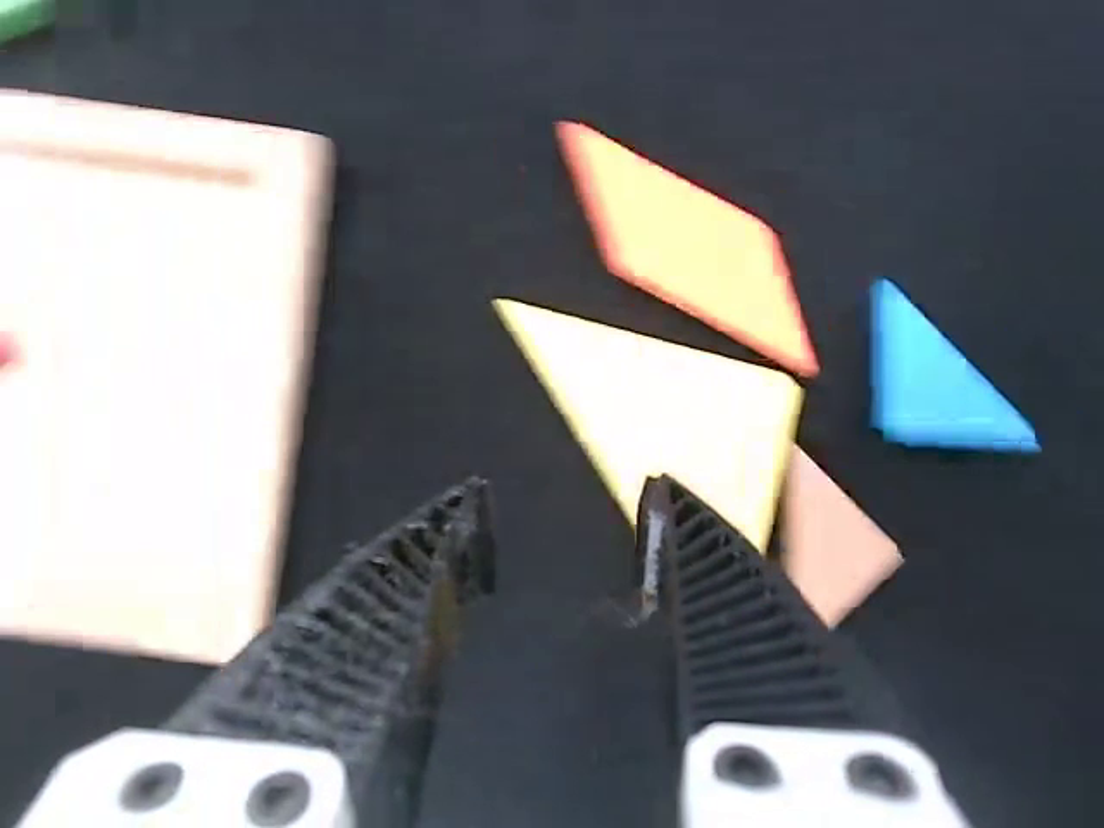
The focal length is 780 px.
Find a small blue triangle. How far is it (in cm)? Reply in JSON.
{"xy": [934, 401], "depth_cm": 18.0}
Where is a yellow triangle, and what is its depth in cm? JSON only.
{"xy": [652, 406], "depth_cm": 17.9}
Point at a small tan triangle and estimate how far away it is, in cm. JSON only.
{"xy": [837, 556], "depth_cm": 17.9}
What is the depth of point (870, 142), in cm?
19.1
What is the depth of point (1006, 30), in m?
0.195
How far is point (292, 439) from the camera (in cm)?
18.1
